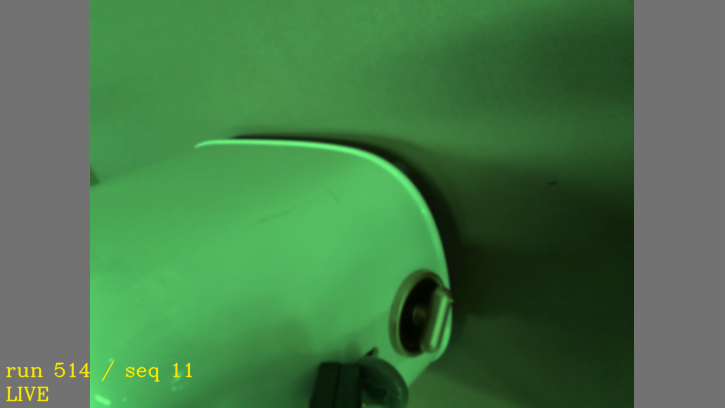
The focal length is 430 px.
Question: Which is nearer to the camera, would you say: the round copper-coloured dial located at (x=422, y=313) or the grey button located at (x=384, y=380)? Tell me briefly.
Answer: the grey button

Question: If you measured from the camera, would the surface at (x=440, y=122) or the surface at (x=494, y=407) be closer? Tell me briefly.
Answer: The surface at (x=440, y=122) is in front.

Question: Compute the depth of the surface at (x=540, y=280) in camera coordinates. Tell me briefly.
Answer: That's 7.4 inches.

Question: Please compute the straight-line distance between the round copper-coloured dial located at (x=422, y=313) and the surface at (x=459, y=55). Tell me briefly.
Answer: About 4.2 inches.

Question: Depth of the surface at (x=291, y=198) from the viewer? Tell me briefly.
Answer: I'd say 6.7 inches.

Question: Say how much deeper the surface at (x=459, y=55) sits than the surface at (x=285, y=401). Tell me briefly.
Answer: By about 1.3 inches.

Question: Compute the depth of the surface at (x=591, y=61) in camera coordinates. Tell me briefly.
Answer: 5.6 inches or so.

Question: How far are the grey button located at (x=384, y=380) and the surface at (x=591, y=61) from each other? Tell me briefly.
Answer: approx 5.1 inches

